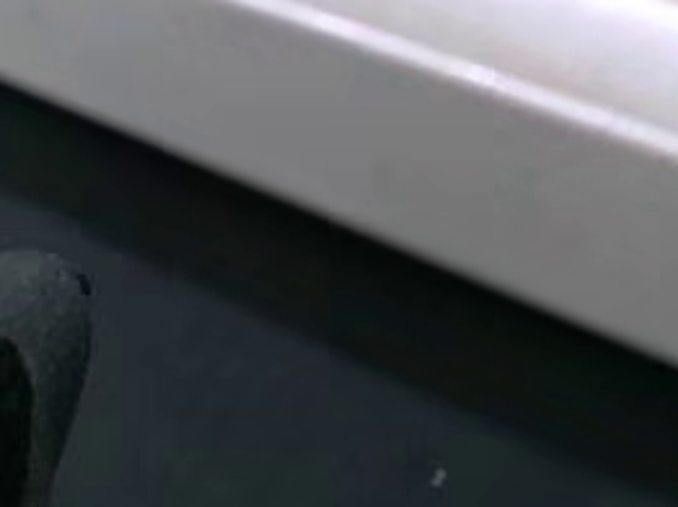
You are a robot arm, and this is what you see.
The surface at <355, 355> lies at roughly 15 centimetres from the camera.
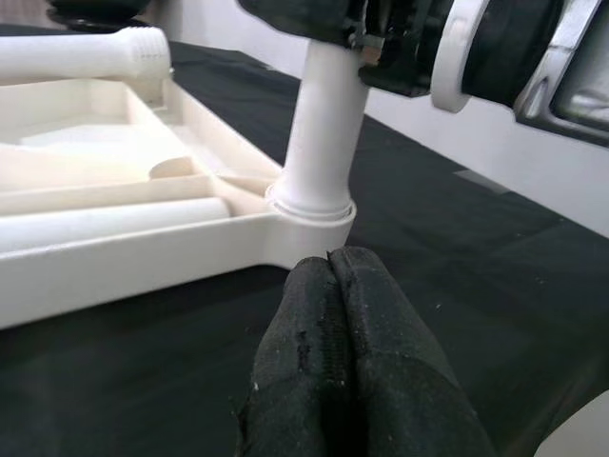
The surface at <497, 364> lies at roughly 21 centimetres from the camera.
